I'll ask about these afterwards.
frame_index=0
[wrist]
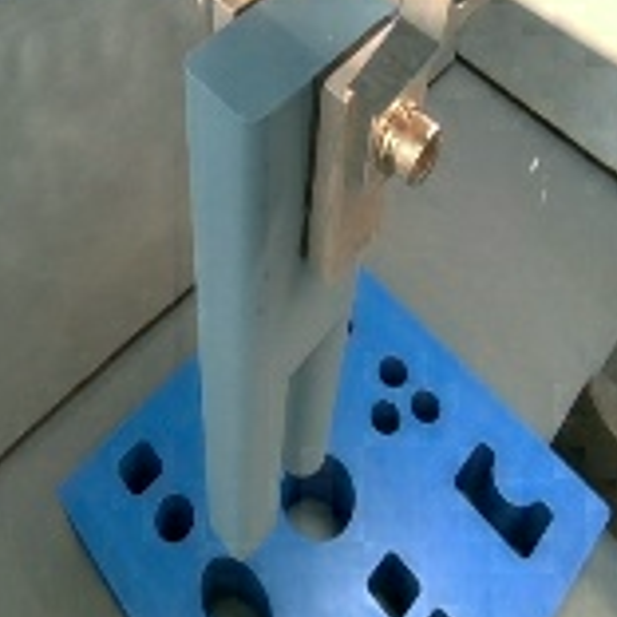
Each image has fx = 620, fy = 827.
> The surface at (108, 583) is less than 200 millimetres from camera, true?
no
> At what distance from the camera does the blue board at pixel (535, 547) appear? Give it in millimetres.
355 millimetres
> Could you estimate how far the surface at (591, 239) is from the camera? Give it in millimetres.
538 millimetres
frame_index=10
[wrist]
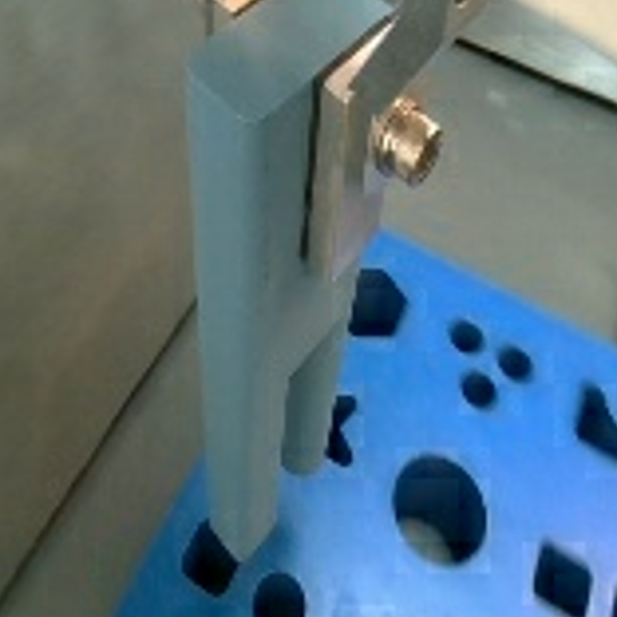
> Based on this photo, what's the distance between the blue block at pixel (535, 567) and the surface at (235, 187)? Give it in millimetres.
235 millimetres
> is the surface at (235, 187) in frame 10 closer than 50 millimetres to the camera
no
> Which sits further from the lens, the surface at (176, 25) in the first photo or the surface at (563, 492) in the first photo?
the surface at (176, 25) in the first photo
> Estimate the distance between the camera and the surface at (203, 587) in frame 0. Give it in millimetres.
339 millimetres
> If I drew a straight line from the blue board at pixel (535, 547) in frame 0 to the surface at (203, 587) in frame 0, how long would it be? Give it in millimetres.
186 millimetres
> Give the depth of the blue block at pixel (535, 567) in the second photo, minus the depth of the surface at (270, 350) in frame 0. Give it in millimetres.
135 millimetres
